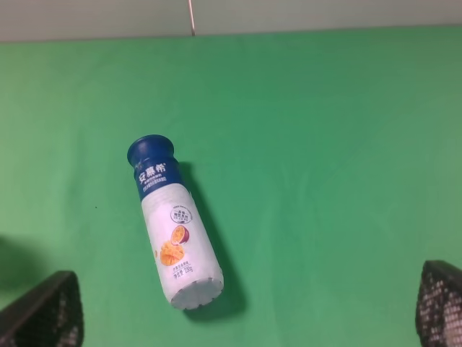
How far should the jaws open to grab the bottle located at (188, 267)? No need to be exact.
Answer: 5 cm
